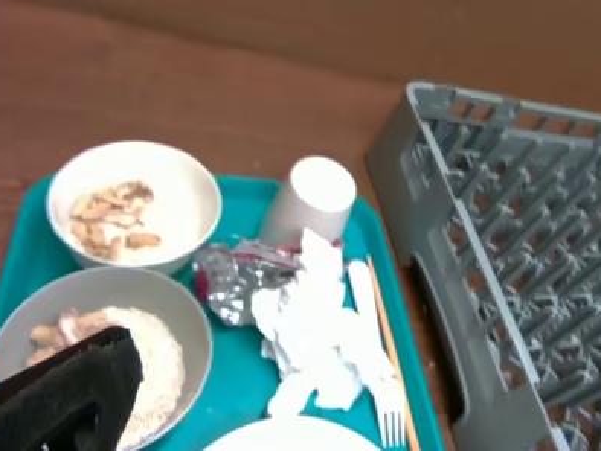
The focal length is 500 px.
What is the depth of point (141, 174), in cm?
42.0
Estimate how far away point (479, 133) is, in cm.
61.0
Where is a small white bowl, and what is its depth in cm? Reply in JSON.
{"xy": [110, 163], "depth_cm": 40.1}
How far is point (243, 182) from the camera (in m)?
0.467
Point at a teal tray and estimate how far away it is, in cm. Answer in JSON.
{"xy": [229, 406], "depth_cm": 34.5}
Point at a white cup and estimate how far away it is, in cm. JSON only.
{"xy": [318, 192], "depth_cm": 40.0}
